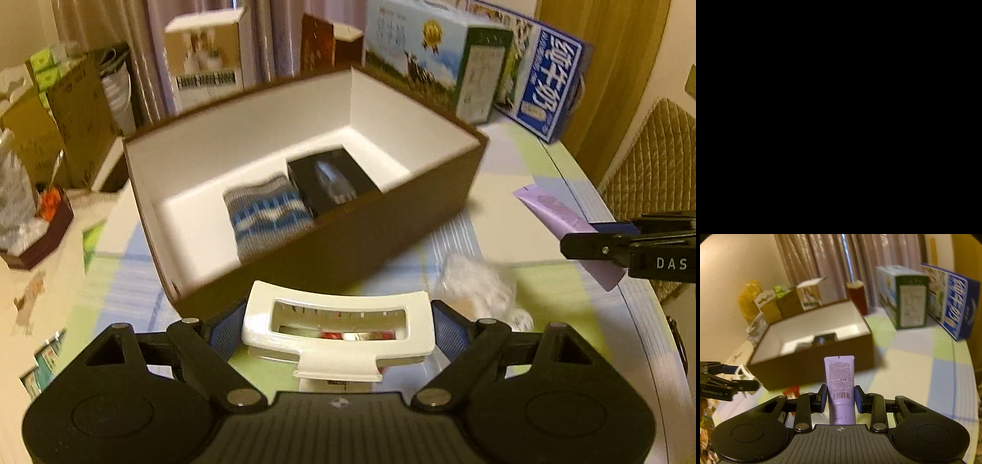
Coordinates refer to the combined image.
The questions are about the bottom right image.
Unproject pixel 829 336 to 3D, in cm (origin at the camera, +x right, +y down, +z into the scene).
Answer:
(-3.7, -6.4, 42.9)

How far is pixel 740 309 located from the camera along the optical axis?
1.268 m

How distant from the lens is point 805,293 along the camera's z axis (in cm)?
58.5

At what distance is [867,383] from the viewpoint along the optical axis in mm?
325

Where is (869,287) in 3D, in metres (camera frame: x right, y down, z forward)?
(0.320, -0.774, 1.321)

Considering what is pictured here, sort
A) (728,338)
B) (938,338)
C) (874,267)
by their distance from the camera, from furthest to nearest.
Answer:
(728,338), (874,267), (938,338)

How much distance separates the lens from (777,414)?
64 millimetres

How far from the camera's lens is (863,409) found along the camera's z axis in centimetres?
9.6

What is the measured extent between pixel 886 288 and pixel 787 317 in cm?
40.6

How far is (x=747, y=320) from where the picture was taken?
1.378m

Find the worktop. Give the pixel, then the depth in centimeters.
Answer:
(911, 368), 32.1 centimeters

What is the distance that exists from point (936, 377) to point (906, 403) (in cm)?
28.5

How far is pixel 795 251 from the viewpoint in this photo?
4.271ft

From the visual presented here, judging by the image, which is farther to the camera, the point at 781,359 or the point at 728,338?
the point at 728,338

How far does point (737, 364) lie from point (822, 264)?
1491 mm

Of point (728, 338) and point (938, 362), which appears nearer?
point (938, 362)

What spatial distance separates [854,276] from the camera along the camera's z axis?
1.263 meters

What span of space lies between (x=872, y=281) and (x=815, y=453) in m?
1.500

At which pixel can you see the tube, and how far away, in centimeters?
[840,375], 13.6 centimeters
